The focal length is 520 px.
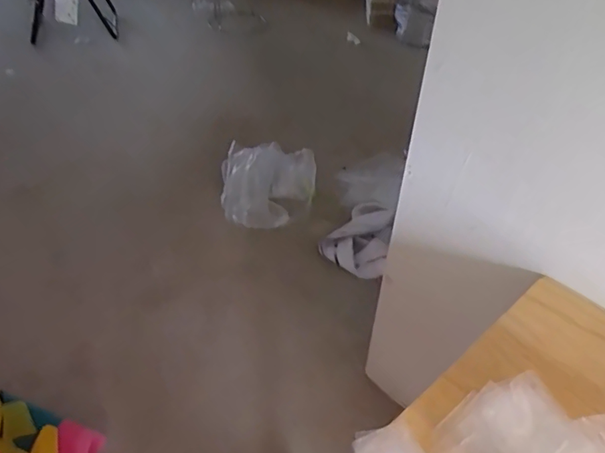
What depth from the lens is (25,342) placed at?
5.138ft

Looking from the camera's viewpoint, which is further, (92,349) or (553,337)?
(92,349)

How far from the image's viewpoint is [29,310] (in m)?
1.548

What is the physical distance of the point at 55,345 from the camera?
62.38 inches

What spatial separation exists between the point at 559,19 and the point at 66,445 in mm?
1127

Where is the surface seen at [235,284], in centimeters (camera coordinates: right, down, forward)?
(-20.9, 18.2, 159.7)

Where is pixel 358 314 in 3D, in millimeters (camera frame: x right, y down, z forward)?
(160, 252, 1472)

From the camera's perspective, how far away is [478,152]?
74.7 cm

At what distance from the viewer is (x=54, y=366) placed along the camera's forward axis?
5.197 feet

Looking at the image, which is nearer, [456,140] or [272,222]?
[456,140]

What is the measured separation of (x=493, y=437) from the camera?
535 millimetres

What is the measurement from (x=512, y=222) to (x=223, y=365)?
3.486 ft

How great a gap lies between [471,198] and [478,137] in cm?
9.5

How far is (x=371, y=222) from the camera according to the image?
160.3 cm

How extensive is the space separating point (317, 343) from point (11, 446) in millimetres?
796

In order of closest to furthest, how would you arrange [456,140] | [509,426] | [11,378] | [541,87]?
[509,426] < [541,87] < [456,140] < [11,378]

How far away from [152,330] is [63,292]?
0.959 feet

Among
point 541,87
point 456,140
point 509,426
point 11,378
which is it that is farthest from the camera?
point 11,378

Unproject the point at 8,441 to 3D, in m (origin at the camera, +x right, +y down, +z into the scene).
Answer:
(-0.595, 0.435, 1.036)

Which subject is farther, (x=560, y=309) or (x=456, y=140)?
(x=456, y=140)

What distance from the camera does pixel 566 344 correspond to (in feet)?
2.100

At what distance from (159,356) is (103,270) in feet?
1.078

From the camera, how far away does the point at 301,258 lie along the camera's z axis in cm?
158.8
